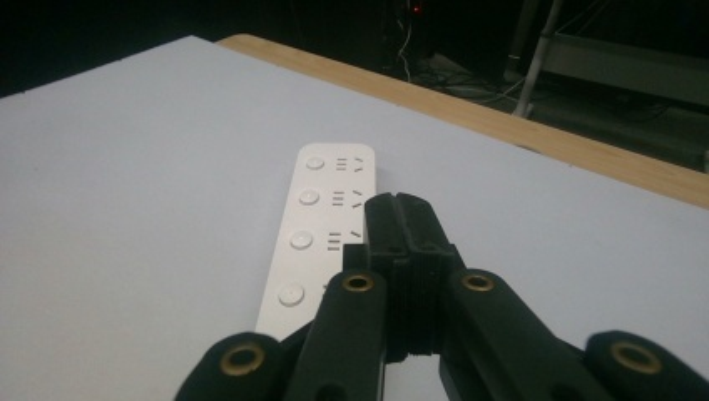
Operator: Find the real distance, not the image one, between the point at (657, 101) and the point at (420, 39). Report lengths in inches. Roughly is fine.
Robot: 48 in.
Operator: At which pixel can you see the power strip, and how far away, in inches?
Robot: (323, 226), 10 in
